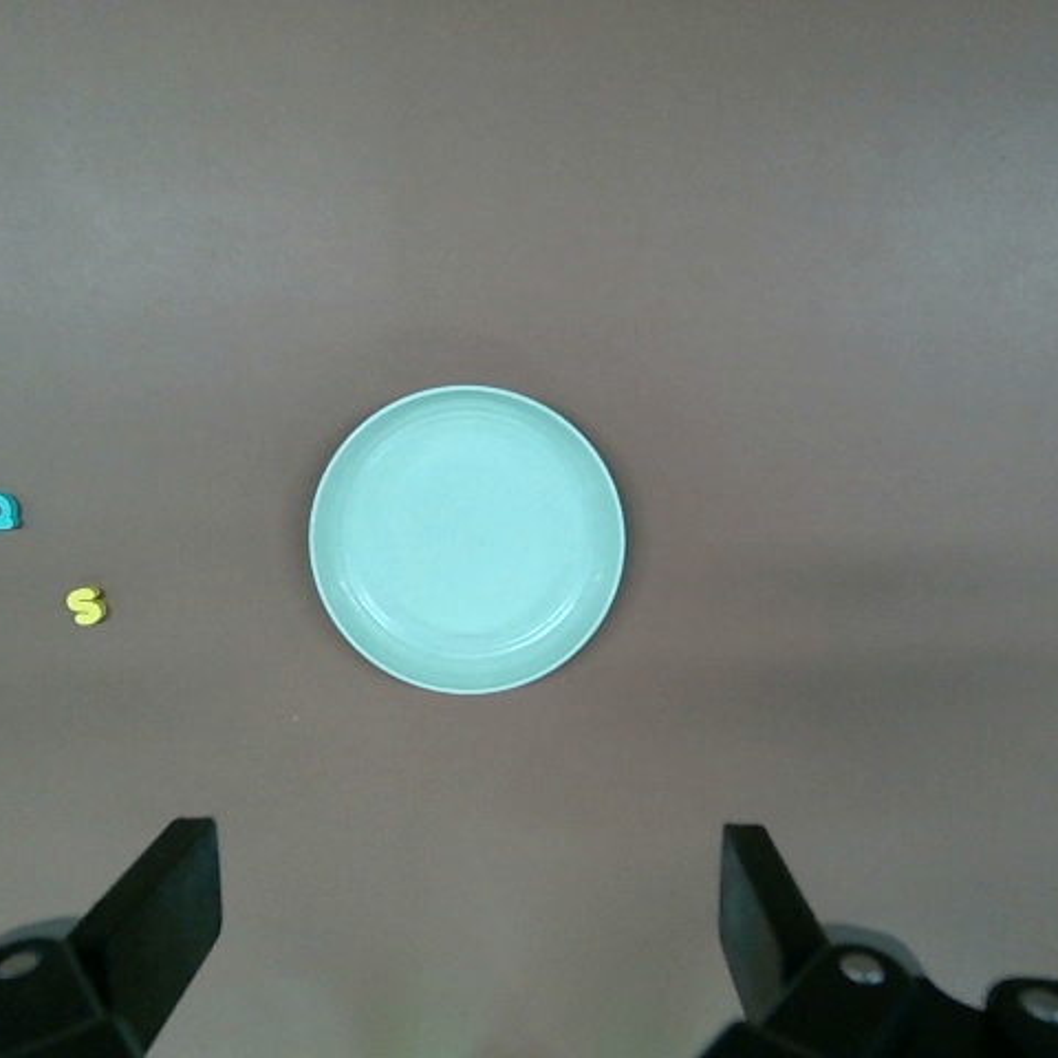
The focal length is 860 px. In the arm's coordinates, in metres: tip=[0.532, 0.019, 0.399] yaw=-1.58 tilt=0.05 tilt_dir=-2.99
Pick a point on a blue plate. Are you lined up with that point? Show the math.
Blue plate: at (468, 534)
Going straight down, the gripper lands at: (506, 522)
Error right in the picture ~ -0.025 m
Error up in the picture ~ -0.008 m
Picture right, in the arm's axes = (cos(yaw), sin(yaw)) = (cos(-1.58), sin(-1.58)) = (-0.009, -1.000)
Picture up, in the arm's axes = (-sin(yaw), cos(yaw)) = (1.000, -0.009)
Move = error right * picture right + error up * picture up = -0.025 * (-0.009, -1.000) + (-0.008) * (1.000, -0.009) = (-0.008, 0.025) m
Target = tip + move = (0.532, 0.019) + (-0.008, 0.025) = (0.524, 0.044) m
Length of the move = sqrt((-0.008)**2 + 0.025**2) = 0.026 m
Lined up (within 0.02 m)? 0.026 >= 0.02, so no
